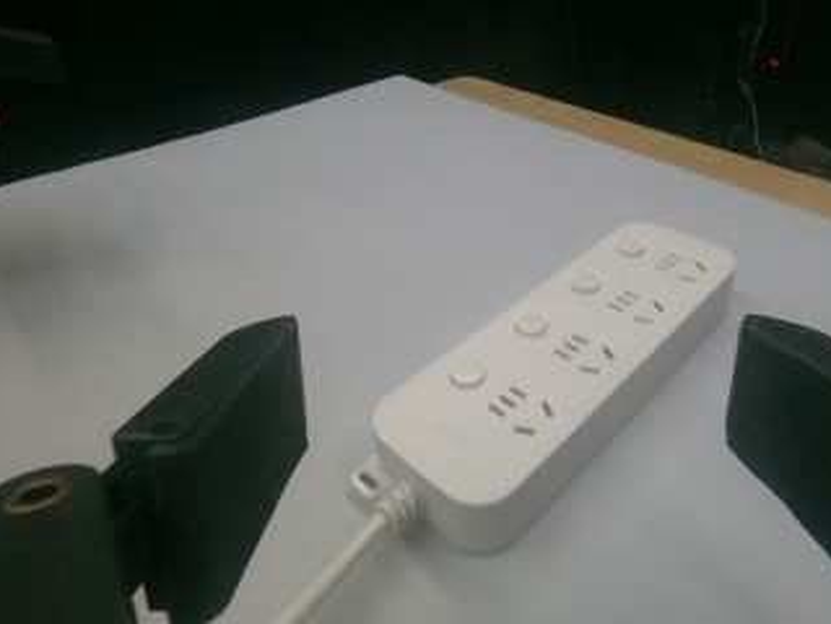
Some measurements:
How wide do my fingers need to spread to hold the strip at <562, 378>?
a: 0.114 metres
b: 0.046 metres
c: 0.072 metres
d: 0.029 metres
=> c
